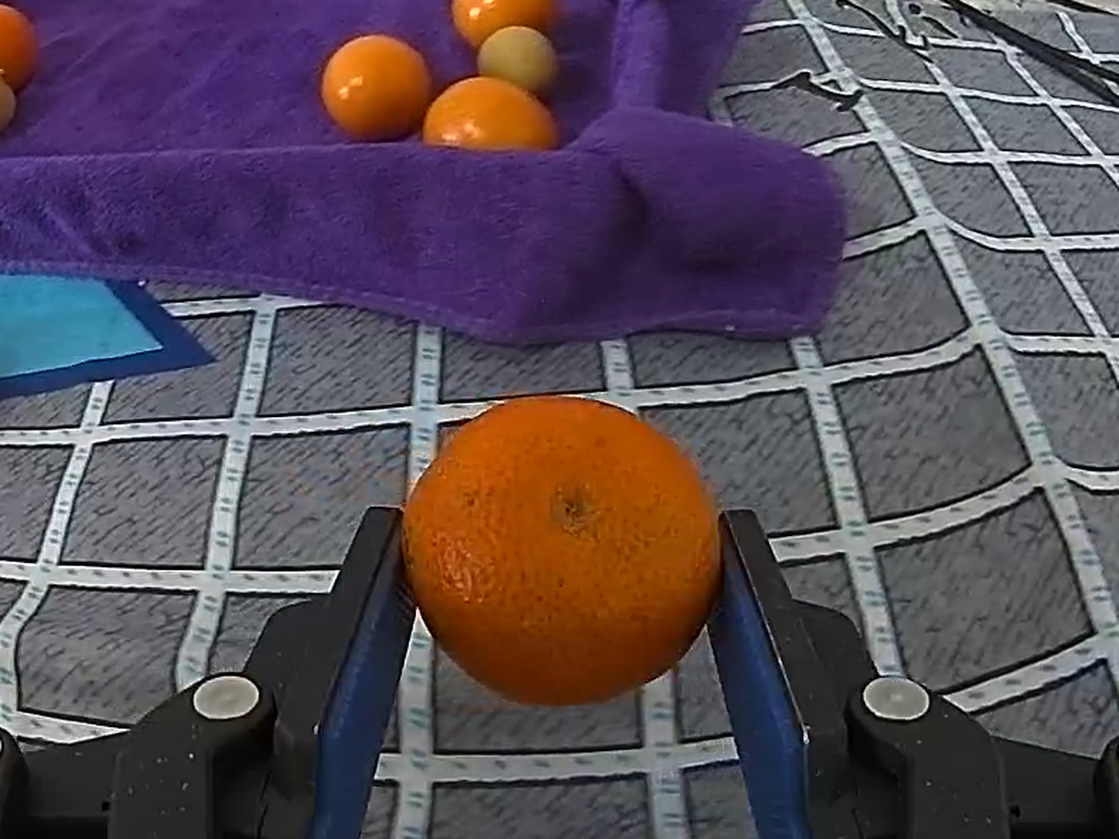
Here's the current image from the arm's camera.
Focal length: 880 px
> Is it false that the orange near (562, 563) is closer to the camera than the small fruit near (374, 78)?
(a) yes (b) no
b
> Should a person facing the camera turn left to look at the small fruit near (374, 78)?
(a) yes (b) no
b
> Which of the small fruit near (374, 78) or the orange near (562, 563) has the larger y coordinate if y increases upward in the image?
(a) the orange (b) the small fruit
b
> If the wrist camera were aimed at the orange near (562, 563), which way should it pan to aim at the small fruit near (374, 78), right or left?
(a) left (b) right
a
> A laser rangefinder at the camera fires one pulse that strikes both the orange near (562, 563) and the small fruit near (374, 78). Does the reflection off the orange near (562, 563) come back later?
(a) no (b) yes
a
